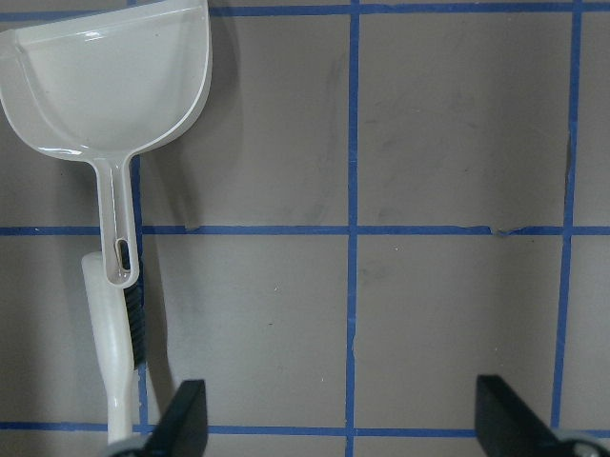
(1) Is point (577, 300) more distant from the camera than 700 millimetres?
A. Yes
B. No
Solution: B
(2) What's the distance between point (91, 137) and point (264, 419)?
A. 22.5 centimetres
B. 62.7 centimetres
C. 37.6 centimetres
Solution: C
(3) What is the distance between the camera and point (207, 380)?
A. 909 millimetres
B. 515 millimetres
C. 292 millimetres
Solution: B
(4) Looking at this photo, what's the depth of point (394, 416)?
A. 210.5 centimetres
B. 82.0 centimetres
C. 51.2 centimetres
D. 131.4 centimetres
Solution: C
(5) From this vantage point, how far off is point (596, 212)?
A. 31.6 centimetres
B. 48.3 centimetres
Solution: B
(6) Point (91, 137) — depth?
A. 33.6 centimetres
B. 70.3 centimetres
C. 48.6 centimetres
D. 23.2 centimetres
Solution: C
